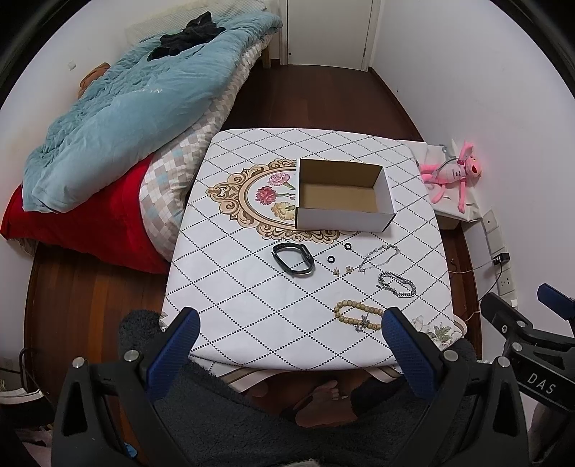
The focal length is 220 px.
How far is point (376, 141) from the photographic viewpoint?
53.7cm

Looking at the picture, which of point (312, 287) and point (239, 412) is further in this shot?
point (312, 287)

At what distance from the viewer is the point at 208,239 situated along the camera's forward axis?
0.409 meters

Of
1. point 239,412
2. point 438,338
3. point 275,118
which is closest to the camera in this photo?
point 239,412

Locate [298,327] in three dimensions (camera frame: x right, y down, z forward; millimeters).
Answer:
(14, 136, 343)

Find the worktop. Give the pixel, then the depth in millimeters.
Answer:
(251, 298), 363 millimeters

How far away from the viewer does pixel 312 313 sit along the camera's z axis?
353 millimetres

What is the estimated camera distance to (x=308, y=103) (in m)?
1.353

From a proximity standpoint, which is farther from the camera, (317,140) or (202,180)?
(317,140)

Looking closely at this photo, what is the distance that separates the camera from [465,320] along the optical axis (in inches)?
28.12

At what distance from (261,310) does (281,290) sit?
0.048 m

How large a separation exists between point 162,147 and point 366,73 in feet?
7.632

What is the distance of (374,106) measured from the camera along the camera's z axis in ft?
4.564

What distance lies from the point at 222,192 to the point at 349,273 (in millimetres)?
313

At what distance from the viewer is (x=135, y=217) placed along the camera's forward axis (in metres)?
0.434

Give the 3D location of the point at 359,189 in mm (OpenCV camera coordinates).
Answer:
(154, -122, 459)

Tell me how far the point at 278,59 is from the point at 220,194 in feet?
7.140

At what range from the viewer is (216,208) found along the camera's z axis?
43.9 centimetres
